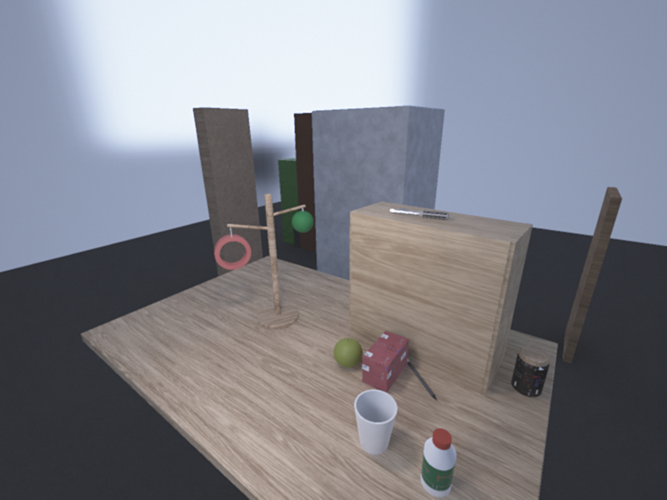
distance the point at x=29, y=381 and the screwdriver located at x=424, y=214
Report lengths in cm.
Answer:
about 242.5 cm
distance the pen located at x=421, y=380 and the bottle located at x=438, y=463
Report lengths in cm.
Answer:
about 26.9 cm
distance the point at x=385, y=357 and the jar located at x=530, y=371
Report lengths in cm.
Answer:
about 31.8 cm
distance the point at x=77, y=350 and the point at x=355, y=212
Report lengths in cm.
Answer:
about 229.9 cm
distance the point at x=12, y=423 and the point at x=373, y=364
Report lengths in cm.
Answer:
about 198.9 cm
